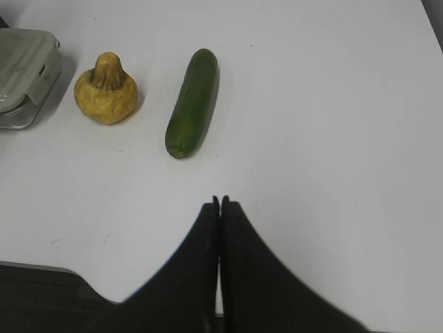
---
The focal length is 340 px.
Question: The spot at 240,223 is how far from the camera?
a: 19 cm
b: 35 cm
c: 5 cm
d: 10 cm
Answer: d

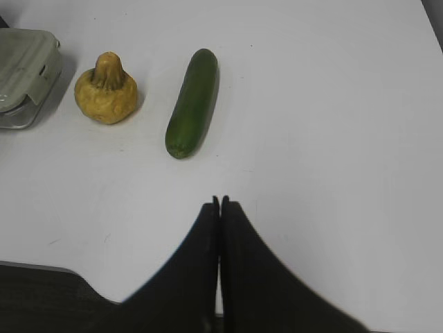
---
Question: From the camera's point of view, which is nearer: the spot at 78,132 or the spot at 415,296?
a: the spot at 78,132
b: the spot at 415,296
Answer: b

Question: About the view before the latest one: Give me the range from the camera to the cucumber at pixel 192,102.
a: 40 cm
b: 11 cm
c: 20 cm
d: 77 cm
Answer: a

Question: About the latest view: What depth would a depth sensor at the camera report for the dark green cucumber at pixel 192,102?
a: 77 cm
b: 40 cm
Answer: b

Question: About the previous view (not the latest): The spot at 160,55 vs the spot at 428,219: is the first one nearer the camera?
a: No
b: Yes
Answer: a

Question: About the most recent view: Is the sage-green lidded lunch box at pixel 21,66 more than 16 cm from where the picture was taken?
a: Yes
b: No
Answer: a

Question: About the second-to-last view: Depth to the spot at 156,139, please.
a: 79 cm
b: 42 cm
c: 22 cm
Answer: b

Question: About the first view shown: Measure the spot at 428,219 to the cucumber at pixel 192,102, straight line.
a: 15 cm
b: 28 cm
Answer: b

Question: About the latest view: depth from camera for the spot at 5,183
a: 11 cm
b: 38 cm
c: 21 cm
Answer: b

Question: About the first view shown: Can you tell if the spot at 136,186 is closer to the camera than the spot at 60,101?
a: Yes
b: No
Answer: a

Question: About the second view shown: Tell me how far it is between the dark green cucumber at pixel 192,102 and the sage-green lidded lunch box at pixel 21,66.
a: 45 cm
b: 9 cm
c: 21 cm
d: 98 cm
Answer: c

